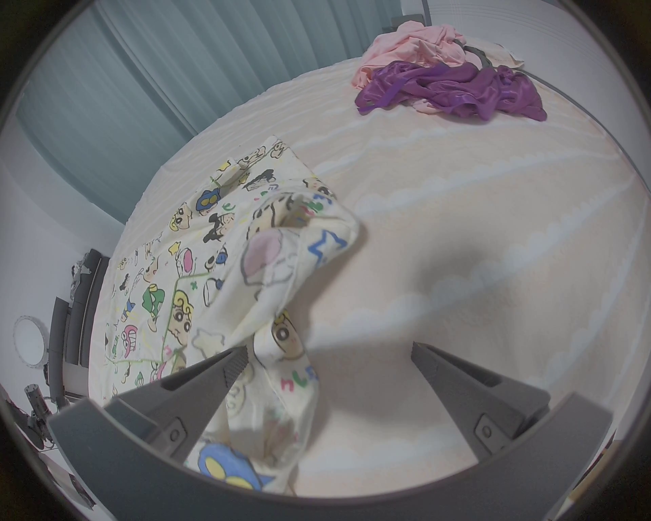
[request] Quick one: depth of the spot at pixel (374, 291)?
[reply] Looks like 10.4 cm.
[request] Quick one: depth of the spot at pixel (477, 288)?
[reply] Looks like 8.4 cm.
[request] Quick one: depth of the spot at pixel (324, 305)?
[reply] Looks like 11.1 cm.
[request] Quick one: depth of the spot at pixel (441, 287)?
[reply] Looks like 9.2 cm.
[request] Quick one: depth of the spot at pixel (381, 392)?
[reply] Looks like 7.7 cm.
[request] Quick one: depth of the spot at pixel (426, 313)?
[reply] Looks like 9.0 cm.
